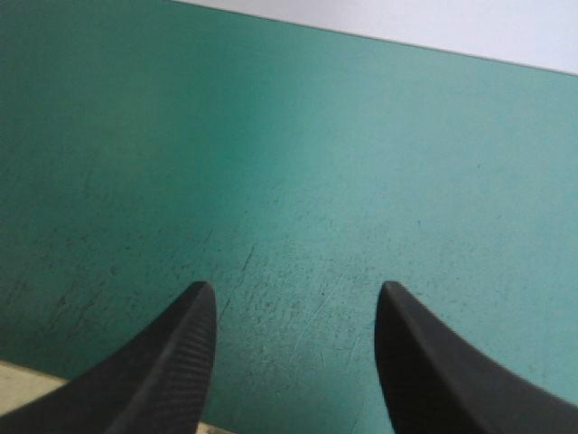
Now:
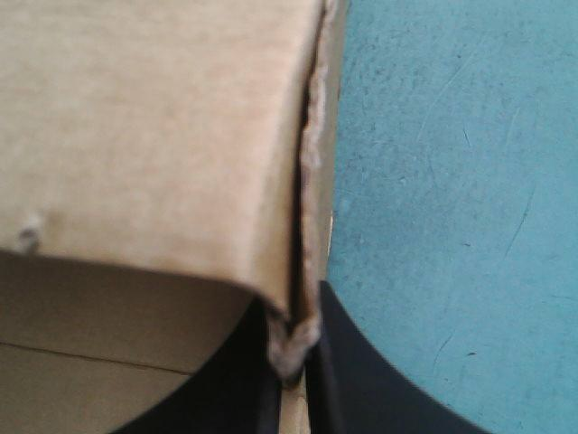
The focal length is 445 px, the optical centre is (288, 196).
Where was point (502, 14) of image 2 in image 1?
[354, 260]
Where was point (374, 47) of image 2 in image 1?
[266, 284]
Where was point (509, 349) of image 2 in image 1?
out of view
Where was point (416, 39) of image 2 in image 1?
[295, 278]
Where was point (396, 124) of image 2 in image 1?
[277, 347]
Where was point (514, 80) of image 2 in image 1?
[357, 314]
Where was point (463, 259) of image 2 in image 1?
out of view
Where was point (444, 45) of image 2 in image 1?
[314, 284]
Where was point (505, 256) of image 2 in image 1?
out of view
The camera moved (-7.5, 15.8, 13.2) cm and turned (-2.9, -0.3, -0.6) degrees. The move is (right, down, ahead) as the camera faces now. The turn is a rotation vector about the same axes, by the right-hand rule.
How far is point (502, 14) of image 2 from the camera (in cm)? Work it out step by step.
Same point in image 1: (354, 260)
Lens distortion: small
Corrected for the turn = (354, 260) rotated by (2.9, 0.3, 0.6) degrees = (355, 238)
Shift in y = 238 - 14 = 224 px
Pixels from centre = 238 - 196 = 42 px
Depth = (focal length * move down - pixels from centre * move ahead) / shift = (445 * 15.8 - 42 * 13.2) / 224 = (7031 - 554.4) / 224 = 6476.6 / 224 = 28.9 cm
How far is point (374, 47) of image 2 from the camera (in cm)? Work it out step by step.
Same point in image 1: (266, 284)
Lens distortion: small
Corrected for the turn = (266, 284) rotated by (2.9, 0.3, 0.6) degrees = (268, 261)
Shift in y = 261 - 47 = 214 px
Pixels from centre = 261 - 196 = 65 px
Depth = (focal length * move down - pixels from centre * move ahead) / shift = (445 * 15.8 - 65 * 13.2) / 214 = (7031 - 858) / 214 = 6173 / 214 = 28.8 cm
